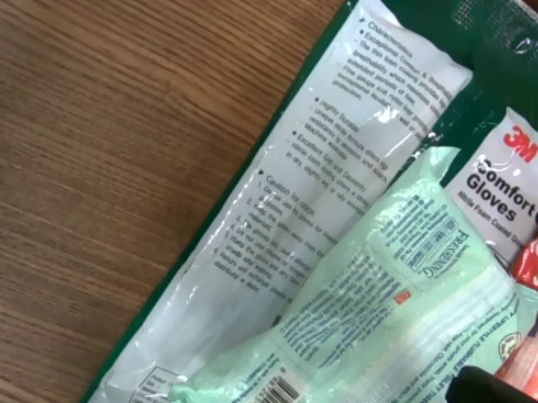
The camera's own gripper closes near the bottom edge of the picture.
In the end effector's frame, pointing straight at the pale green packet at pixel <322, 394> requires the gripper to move down.
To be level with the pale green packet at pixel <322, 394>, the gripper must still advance 5.1 centimetres.
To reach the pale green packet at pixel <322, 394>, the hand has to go right.
